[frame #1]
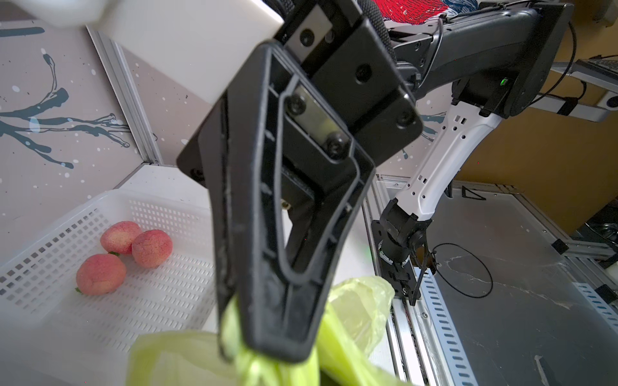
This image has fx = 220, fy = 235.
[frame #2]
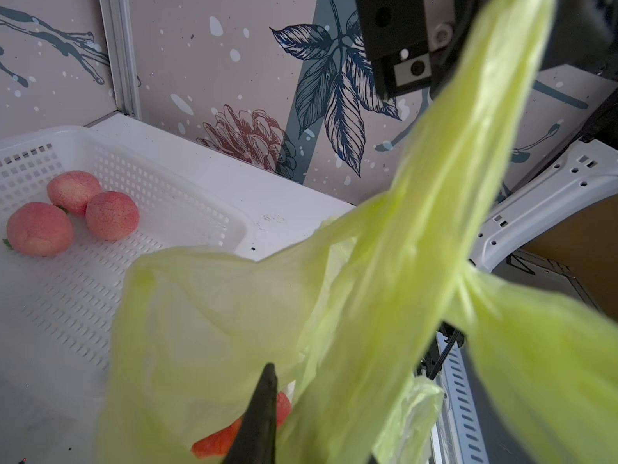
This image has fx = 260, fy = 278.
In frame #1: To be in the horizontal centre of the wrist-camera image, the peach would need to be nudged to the right.
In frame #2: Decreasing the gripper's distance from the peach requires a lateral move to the left.
